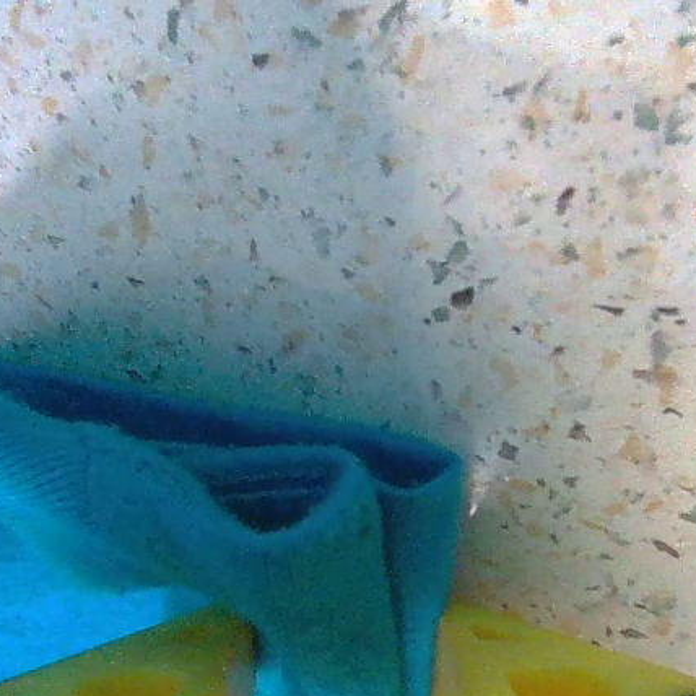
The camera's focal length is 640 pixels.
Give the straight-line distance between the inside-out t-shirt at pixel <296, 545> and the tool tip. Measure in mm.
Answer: 33
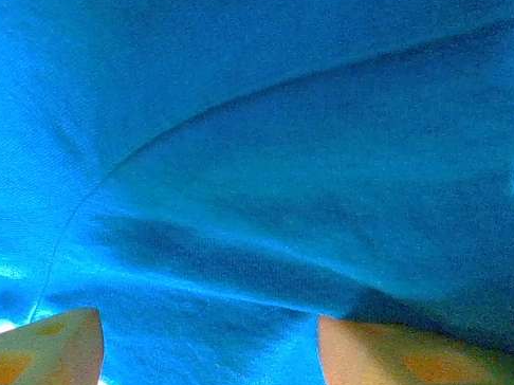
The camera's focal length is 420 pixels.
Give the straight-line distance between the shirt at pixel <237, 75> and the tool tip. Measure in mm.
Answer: 57
